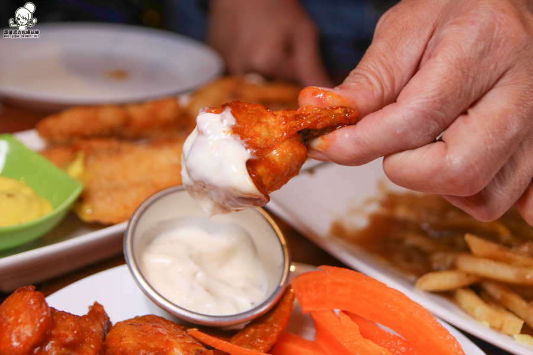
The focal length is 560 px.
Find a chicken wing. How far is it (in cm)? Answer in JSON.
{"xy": [252, 149], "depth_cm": 18.6}
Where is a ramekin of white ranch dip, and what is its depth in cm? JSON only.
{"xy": [205, 260], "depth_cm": 22.9}
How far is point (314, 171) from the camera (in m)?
0.319
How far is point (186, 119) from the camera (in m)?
0.381
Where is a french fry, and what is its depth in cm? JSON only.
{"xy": [487, 312], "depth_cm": 22.5}
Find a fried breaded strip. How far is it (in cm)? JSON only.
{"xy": [115, 121], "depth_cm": 34.7}
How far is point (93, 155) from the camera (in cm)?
30.9
